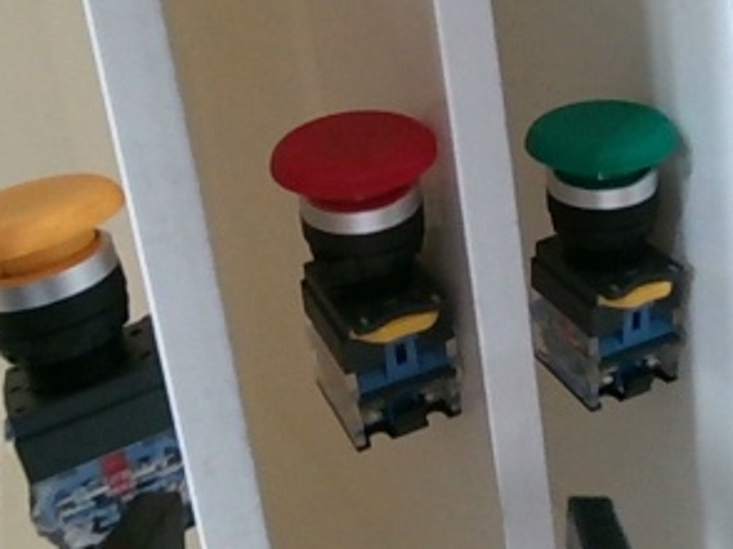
Q1. Is an orange-yellow capped button in the frame? Write 1 for yes and 0 for no.
A1. 1

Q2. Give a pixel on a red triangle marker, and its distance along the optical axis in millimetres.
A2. no red triangle marker in view

Q3. Locate the green button and estimate the distance from the camera (millimetres).
A3. (597, 148), 239 mm

Q4. Given 100 mm, is point (679, 118) nearer the camera than that? Write 1 for yes and 0 for no.
A4. 0

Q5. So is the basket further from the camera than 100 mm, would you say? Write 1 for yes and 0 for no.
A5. no basket in this image

Q6. Estimate how far from the lens the red button at (355, 168) is. (Unit: millimetres)
A6. 216

